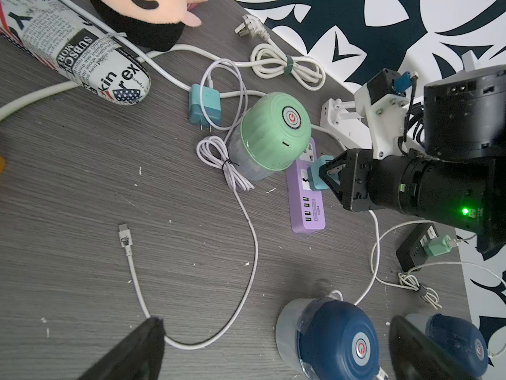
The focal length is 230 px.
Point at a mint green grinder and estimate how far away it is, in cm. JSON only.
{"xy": [272, 133], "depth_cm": 26.9}
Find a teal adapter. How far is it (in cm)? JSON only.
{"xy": [210, 94], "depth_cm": 33.3}
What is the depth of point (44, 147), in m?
0.237
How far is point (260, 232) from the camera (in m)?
0.349
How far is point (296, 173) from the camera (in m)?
0.377
